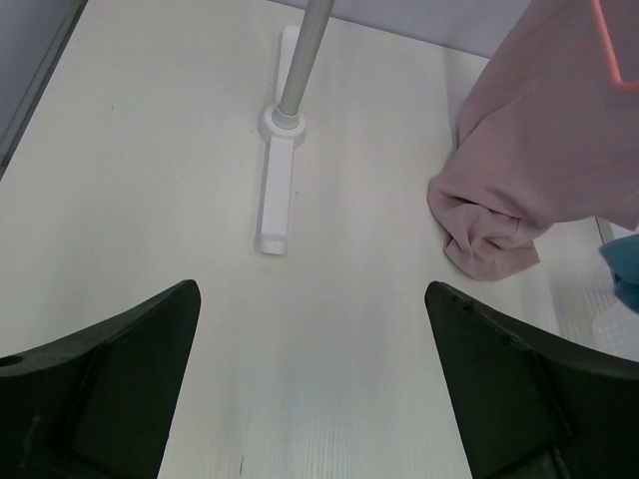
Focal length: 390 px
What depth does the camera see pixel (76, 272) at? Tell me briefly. Approximately 0.386 m.
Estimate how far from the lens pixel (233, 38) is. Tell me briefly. Estimated at 0.577 m.
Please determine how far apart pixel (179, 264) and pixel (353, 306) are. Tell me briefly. Roughly 0.197 m.
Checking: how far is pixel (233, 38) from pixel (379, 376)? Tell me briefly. Approximately 0.515 m.
